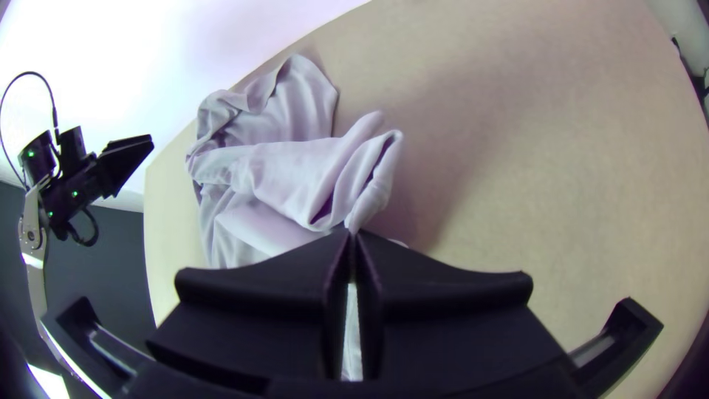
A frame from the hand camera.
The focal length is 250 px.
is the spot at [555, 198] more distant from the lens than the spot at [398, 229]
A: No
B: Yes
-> A
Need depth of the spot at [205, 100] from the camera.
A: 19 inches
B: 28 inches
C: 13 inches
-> C
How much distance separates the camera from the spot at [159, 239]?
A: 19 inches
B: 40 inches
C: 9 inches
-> A
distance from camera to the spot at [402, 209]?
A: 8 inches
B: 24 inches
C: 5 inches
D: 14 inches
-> A
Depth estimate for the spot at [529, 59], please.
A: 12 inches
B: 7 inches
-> B
